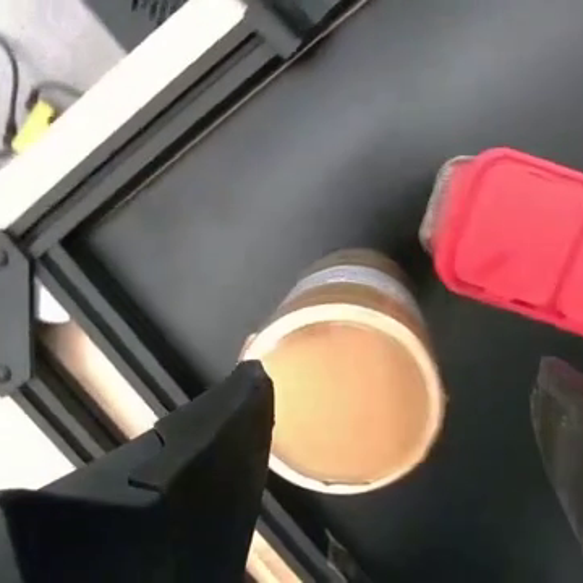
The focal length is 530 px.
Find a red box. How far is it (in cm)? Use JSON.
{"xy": [551, 243], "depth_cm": 17.2}
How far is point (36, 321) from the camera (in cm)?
29.4
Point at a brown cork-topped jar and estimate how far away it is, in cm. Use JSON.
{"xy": [348, 389], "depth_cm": 15.6}
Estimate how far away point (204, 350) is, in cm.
29.7
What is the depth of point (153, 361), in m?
0.28
